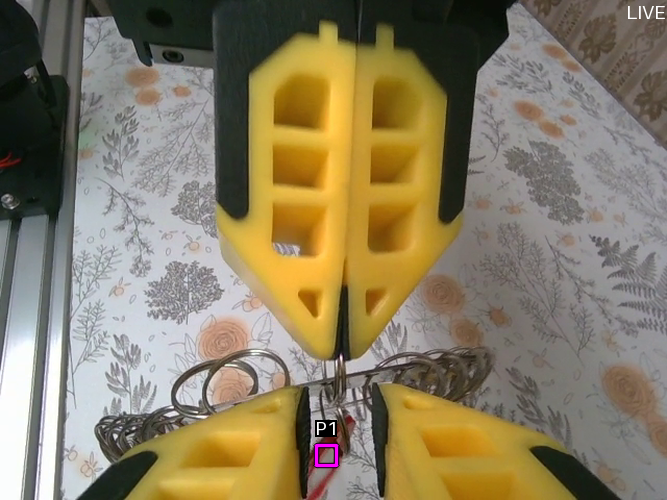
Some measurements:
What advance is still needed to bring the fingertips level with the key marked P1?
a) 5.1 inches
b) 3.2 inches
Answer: a) 5.1 inches
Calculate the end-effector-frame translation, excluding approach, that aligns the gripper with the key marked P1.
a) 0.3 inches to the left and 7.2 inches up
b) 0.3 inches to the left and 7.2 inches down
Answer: b) 0.3 inches to the left and 7.2 inches down
